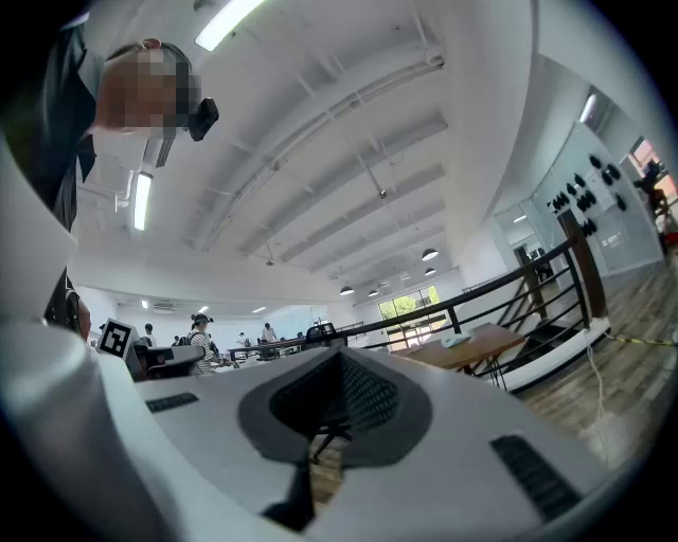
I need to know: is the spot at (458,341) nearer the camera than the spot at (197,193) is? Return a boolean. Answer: true
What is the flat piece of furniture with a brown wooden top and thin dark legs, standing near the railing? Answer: It is a table.
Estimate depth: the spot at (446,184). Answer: 3.55 m
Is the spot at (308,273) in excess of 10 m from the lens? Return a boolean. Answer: false
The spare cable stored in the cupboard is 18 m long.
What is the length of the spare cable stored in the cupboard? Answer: The spare cable is 18 m long.
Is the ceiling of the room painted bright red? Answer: No, the ceiling is white.
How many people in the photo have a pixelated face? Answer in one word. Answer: One
